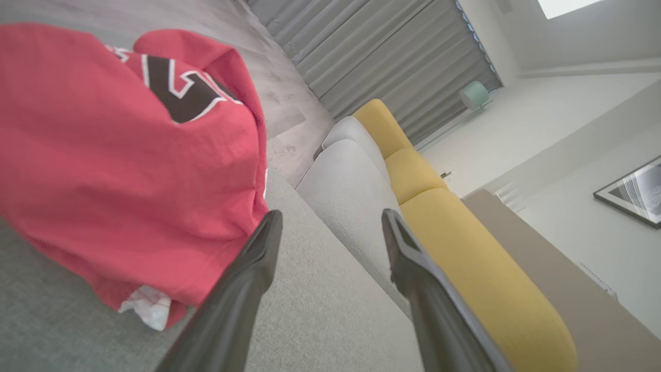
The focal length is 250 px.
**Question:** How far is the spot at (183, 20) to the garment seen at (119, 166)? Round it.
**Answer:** 5 feet

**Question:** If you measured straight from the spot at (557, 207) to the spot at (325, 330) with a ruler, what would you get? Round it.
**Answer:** 6 feet

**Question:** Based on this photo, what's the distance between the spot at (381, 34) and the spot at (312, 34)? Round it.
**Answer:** 3 feet

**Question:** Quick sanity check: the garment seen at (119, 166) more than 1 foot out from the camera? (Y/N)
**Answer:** N

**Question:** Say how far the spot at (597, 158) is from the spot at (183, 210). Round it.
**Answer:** 8 feet

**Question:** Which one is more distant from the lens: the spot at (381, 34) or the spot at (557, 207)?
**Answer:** the spot at (381, 34)

